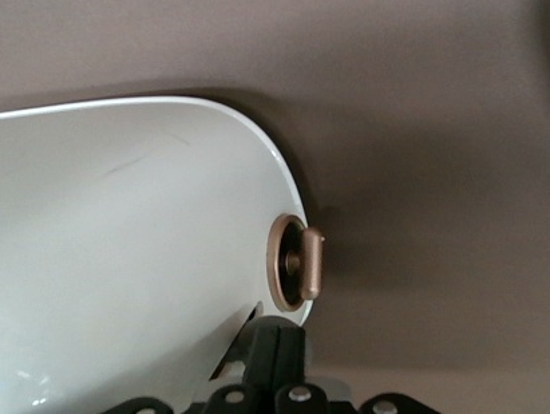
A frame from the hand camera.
[request] what is distance of the small bronze-coloured knob @ (299, 264) to the camera
(Unit: millimetres)
[reply] 212 millimetres.
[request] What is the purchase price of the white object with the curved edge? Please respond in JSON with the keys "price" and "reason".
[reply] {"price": null, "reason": "The price cannot be determined from the photo."}
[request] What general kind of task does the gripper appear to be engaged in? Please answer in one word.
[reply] Manipulation
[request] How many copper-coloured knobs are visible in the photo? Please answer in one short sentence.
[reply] There is one copper-coloured knob visible.
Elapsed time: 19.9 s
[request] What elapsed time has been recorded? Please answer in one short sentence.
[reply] The recorded elapsed time is 19.9 seconds.
